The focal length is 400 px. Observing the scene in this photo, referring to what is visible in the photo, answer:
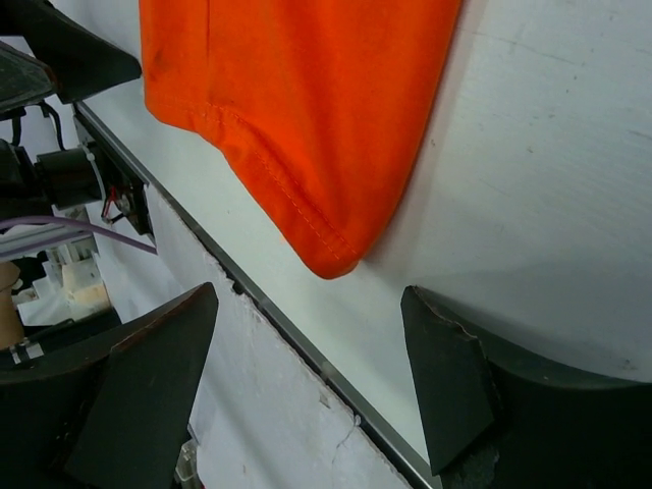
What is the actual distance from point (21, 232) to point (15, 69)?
0.574m

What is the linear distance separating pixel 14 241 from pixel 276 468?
0.594 metres

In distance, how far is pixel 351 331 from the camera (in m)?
0.189

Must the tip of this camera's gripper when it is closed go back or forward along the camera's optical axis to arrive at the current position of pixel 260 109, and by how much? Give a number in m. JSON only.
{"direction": "forward", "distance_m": 0.020}

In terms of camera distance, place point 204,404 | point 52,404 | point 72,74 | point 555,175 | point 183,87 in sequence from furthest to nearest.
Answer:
point 204,404, point 72,74, point 183,87, point 555,175, point 52,404

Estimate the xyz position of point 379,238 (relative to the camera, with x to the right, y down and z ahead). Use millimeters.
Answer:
(20, -5, 154)

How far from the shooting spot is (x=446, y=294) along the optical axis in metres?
0.136

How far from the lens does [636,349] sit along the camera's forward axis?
0.096 meters

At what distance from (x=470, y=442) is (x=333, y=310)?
11.6 cm

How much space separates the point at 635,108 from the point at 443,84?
0.046 m

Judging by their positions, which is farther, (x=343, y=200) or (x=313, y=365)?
(x=313, y=365)

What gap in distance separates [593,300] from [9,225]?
1.576 ft

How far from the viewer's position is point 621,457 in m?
0.045

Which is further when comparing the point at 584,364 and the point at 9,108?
the point at 9,108

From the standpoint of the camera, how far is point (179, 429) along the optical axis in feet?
0.368

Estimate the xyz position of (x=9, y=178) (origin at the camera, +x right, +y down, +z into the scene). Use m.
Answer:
(-0.294, -0.067, 0.366)

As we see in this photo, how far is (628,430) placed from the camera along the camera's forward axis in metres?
0.044

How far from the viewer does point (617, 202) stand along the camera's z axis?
0.089 meters

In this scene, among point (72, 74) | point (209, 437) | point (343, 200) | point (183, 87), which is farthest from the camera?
point (209, 437)

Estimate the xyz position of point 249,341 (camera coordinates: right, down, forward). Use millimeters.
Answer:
(-57, 67, 293)

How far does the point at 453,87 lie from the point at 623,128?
1.68 inches

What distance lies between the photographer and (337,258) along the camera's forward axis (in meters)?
0.147

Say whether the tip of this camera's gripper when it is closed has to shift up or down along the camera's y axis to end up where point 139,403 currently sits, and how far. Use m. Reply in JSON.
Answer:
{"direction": "down", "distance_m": 0.018}

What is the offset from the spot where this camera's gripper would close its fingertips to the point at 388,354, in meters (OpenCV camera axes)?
(0.033, 0.028, 0.023)

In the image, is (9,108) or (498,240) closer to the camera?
(498,240)

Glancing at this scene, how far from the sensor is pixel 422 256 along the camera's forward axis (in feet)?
0.455

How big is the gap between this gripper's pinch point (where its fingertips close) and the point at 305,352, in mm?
93
